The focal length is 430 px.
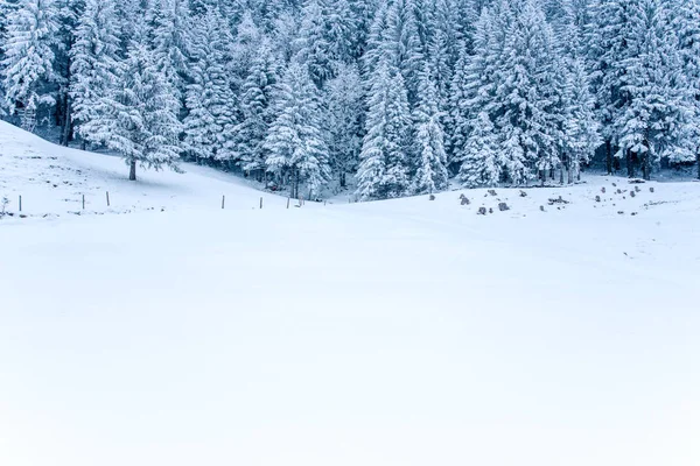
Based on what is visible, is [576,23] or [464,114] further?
[576,23]

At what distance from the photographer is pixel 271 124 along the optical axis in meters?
46.6

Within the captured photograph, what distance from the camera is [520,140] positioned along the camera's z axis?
39.8 m

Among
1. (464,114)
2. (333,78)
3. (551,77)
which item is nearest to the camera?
(551,77)

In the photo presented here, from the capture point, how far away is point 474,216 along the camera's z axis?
22.6m

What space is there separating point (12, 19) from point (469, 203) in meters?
49.1

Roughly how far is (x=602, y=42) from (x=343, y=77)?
28812 mm

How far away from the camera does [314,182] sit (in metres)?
45.0

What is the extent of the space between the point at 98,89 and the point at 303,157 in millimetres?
20837

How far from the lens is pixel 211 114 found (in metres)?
49.4

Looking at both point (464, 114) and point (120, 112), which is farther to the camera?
point (464, 114)

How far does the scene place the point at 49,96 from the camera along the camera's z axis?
143 feet

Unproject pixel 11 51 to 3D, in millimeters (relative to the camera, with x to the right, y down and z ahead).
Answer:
(-32337, -17309, 41406)

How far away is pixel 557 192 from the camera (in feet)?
85.0

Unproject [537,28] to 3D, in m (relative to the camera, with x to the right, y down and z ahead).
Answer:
(17.57, -19.21, 40.72)

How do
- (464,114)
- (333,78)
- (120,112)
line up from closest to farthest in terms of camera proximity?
(120,112), (464,114), (333,78)

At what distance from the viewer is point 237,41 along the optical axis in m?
57.3

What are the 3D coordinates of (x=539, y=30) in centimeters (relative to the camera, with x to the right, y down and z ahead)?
(1799, -1921, 4119)

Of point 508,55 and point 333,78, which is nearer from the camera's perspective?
point 508,55

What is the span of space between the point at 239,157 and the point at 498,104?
2816 cm

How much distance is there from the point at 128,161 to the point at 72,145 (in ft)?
71.4

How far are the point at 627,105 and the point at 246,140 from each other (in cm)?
3951

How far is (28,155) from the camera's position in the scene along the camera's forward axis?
3116cm
